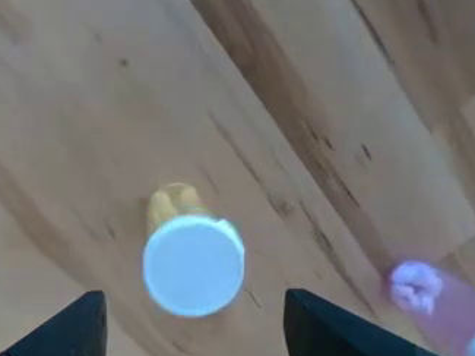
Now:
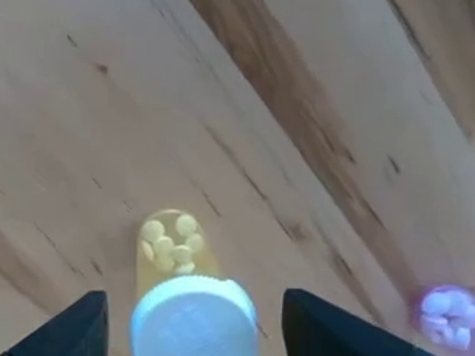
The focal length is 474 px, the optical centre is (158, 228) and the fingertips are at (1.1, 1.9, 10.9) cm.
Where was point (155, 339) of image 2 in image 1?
[160, 264]
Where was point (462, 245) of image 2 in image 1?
[426, 224]
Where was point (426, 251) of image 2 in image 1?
[395, 229]
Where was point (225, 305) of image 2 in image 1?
[217, 239]
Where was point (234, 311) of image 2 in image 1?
[228, 243]
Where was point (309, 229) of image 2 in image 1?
[294, 206]
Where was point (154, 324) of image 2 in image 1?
[163, 251]
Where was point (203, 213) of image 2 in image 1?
[204, 189]
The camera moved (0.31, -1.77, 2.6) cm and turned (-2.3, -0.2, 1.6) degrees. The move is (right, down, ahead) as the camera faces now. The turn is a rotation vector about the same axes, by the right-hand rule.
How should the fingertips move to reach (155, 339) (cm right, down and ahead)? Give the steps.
Match in image 1: (160, 264)
Lens distortion: small
Corrected for the turn = (160, 264) rotated by (2.3, 0.2, -1.6) degrees = (162, 245)
Disparity in y = 245 - 339 = -94 px
Pixels from centre = 245 - 228 = 17 px
Depth = (focal length × move down - pixels from centre × move ahead) / disparity = (474 × (-1.77) - 17 × 2.6) / (-94) = (-838.98 - 44.2) / (-94) = -883.18 / (-94) = 9.4 cm
Right of the camera = (x - centre x) × depth / focal length = (155 - 158) × 9.4 / 474 = -0.1 cm
Down from the camera = (y - centre y) × depth / focal length = (339 - 228) × 9.4 / 474 = 2.2 cm
Offset = (right, down, depth) - fingertips = (-0.1, 2.2, 9.4) - (1.1, 1.9, 10.9) = (-1.2, 0.3, -1.5) cm
Between the fingers? yes
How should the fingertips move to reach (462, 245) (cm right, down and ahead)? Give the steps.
Match in image 1: (426, 224)
Lens distortion: small
Corrected for the turn = (426, 224) rotated by (2.3, 0.2, -1.6) degrees = (428, 197)
Disparity in y = 197 - 245 = -48 px
Pixels from centre = 197 - 228 = -31 px
Depth = (focal length × move down - pixels from centre × move ahead) / disparity = (474 × (-1.77) - (-31) × 2.6) / (-48) = (-838.98 - (-80.6)) / (-48) = -758.38 / (-48) = 15.8 cm
Right of the camera = (x - centre x) × depth / focal length = (462 - 158) × 15.8 / 474 = 10.1 cm
Down from the camera = (y - centre y) × depth / focal length = (245 - 228) × 15.8 / 474 = 0.6 cm
Offset = (right, down, depth) - fingertips = (10.1, 0.6, 15.8) - (1.1, 1.9, 10.9) = (9.0, -1.3, 4.9) cm
Between the fingers? no
